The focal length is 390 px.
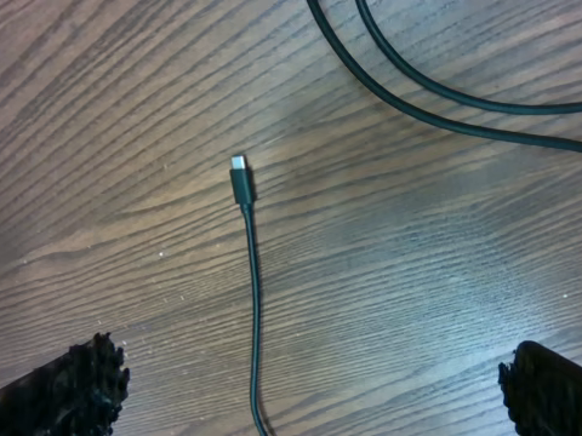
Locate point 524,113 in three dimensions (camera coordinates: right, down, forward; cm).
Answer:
(11.3, -5.1, 18.1)

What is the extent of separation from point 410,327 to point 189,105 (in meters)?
0.182

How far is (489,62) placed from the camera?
0.179 metres

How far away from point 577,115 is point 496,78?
0.043 m

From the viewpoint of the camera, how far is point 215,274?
0.254 metres

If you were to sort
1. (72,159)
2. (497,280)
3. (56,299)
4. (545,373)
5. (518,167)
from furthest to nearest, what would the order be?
1. (56,299)
2. (72,159)
3. (497,280)
4. (518,167)
5. (545,373)

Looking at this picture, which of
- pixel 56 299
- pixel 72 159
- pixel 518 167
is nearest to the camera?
pixel 518 167

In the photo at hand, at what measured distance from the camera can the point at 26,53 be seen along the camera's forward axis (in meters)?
0.236

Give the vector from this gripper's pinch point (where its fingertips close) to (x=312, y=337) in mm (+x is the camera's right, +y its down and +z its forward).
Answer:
(7, 42, 158)

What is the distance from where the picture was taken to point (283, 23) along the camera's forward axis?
0.645ft

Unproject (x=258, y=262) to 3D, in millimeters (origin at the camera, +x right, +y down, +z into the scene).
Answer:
(-19, 27, 244)

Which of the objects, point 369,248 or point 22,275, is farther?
point 22,275

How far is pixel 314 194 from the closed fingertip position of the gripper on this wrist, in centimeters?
13.6

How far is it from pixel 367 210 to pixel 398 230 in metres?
0.021

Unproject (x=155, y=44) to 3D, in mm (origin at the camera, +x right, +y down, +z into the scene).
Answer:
(-72, -93, 216)

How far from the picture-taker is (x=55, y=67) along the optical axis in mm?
234

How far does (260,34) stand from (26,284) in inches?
9.48

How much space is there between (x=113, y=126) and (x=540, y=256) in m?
0.252

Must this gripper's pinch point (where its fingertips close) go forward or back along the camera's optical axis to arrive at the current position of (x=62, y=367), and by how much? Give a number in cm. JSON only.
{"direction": "back", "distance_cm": 1.7}

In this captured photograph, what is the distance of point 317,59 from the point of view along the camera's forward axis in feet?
0.650

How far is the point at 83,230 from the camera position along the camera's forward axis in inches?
10.51

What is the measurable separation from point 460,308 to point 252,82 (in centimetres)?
17.3

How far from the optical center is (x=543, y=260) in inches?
7.96

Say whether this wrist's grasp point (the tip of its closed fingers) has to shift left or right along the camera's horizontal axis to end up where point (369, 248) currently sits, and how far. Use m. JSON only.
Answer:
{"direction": "right", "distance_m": 0.038}

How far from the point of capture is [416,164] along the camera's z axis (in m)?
0.203

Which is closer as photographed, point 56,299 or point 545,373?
point 545,373

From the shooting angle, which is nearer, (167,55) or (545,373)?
(545,373)
